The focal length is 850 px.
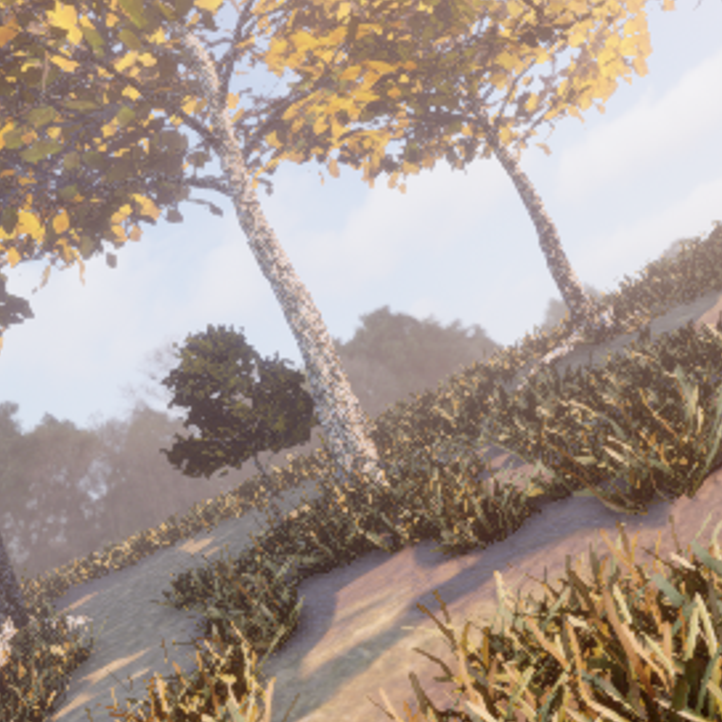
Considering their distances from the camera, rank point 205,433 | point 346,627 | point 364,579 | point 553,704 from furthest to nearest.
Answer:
1. point 205,433
2. point 364,579
3. point 346,627
4. point 553,704

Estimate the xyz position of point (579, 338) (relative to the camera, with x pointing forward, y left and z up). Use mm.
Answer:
(31383, -7317, 1073)

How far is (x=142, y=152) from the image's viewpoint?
118 feet

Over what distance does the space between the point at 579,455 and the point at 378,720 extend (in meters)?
6.48

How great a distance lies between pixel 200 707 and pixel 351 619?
9.77ft

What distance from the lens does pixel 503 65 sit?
28.8 meters

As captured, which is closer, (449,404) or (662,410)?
(662,410)

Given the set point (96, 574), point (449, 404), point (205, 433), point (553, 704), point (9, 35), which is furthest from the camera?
point (96, 574)

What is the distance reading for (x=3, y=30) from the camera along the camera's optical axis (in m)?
22.2

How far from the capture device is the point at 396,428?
33.4 meters

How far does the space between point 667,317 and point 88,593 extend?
23128mm

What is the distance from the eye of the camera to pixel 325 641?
14249mm

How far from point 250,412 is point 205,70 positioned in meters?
12.3

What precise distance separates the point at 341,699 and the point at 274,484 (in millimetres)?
23412

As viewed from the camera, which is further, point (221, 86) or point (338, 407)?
point (221, 86)

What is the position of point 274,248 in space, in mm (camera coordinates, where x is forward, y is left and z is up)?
(27243, 2926, 3770)

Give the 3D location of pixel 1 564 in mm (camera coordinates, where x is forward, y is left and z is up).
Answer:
(28374, 12225, -6696)

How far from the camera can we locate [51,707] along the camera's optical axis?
19553 millimetres

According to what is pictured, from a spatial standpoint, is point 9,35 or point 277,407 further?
point 277,407

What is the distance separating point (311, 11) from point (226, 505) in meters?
21.0

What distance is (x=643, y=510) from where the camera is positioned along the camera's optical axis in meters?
12.8

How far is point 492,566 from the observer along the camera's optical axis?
13.7 metres

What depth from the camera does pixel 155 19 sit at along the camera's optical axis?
29778 millimetres
